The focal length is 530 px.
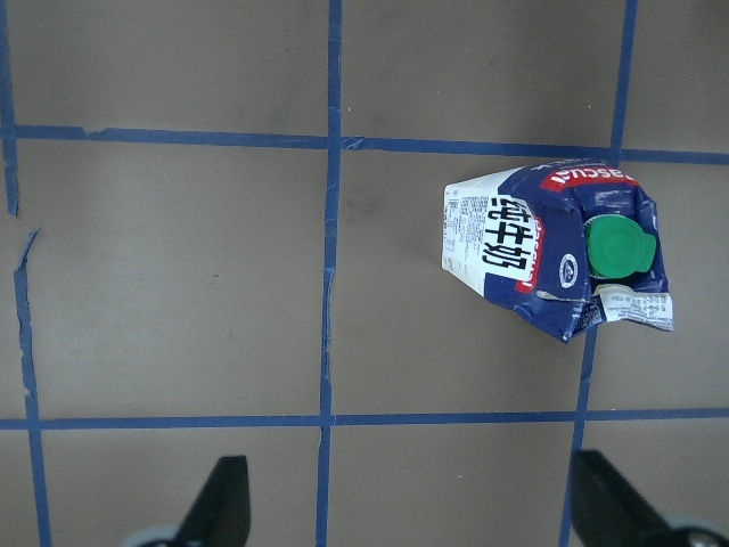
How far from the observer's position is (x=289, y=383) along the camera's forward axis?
46.0cm

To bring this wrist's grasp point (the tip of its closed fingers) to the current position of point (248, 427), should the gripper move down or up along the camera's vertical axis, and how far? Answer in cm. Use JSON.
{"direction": "down", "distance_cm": 7.8}

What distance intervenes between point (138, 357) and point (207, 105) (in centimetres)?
21.3

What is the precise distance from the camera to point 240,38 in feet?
1.31

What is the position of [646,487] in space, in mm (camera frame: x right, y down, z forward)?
(276, 211, 520)

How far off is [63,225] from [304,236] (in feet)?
0.62

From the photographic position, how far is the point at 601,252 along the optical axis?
0.859 feet

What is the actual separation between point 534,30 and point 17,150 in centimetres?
41.2

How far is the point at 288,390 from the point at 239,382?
0.04 meters

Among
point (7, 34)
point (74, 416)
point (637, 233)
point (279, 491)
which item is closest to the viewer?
point (637, 233)

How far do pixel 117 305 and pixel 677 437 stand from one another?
52.7 centimetres

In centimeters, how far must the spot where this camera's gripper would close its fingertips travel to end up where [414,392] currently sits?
31.9

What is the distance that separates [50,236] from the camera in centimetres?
41.5

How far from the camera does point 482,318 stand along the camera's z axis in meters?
0.47

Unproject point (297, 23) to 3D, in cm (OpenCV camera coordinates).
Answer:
(-5.2, -19.0, 40.2)

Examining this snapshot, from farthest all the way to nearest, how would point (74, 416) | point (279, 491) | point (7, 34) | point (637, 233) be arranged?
point (279, 491), point (74, 416), point (7, 34), point (637, 233)

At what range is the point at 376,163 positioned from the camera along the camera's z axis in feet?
1.41

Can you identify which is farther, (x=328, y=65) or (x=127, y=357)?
(x=127, y=357)

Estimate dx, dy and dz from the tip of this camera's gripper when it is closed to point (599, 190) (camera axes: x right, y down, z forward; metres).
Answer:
(0.109, -0.100, 0.114)

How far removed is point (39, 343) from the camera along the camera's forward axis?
43.2cm

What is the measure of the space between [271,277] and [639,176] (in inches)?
12.81

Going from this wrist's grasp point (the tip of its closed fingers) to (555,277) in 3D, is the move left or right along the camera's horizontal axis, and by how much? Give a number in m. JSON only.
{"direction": "right", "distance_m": 0.089}

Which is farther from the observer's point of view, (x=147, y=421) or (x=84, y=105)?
(x=147, y=421)

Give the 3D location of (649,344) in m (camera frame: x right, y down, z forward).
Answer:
(0.261, 0.066, 0.489)

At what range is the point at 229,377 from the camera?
454mm

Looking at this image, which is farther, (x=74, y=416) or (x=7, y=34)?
(x=74, y=416)

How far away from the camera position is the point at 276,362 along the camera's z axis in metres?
0.46
